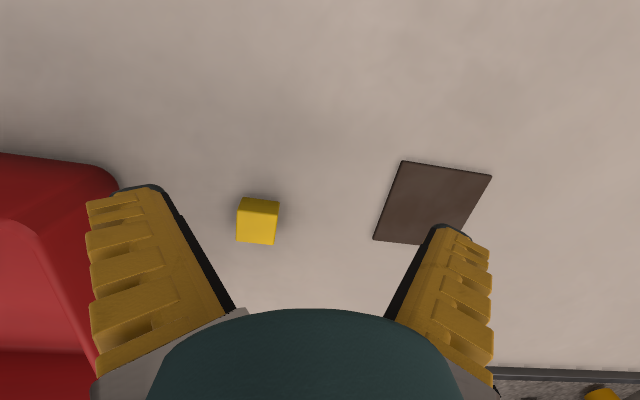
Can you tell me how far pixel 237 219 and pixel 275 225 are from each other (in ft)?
0.107

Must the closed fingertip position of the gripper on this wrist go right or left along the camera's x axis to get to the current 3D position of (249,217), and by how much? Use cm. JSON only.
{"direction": "left", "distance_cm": 5.3}

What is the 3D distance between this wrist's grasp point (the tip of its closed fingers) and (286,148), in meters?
0.112

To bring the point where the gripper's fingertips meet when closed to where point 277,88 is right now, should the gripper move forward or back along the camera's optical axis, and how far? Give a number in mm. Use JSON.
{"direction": "forward", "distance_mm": 70}

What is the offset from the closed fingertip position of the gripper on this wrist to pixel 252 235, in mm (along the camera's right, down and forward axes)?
(-53, 17, 109)

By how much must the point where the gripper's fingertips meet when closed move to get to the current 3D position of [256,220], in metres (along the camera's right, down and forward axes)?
(-0.047, 0.003, 0.101)

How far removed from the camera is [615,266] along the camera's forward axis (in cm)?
31.6

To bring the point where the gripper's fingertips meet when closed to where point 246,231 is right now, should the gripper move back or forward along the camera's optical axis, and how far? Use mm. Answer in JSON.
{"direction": "forward", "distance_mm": 106}

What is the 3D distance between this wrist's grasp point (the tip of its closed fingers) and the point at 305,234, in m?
0.144

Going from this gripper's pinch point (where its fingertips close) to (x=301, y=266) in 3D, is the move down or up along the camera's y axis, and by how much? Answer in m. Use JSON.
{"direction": "down", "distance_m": 0.059}

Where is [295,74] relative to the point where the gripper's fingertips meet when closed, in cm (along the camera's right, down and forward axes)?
(-1.0, -10.6, 6.6)

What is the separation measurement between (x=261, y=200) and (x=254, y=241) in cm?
3.8

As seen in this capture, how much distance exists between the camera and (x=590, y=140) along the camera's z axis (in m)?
0.224

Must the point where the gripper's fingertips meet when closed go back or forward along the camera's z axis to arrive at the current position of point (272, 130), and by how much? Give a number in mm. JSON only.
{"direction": "forward", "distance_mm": 86}

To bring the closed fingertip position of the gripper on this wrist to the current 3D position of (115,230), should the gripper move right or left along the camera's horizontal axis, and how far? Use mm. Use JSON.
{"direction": "left", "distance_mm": 52}

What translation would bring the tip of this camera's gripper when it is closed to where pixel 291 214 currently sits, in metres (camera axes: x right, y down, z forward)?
(-0.020, -0.001, 0.129)

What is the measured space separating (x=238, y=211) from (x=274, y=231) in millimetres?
36

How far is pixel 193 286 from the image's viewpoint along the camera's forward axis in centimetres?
6.3

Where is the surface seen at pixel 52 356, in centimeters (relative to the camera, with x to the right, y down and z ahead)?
(-33.2, 19.4, 31.4)

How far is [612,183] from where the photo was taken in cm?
25.0
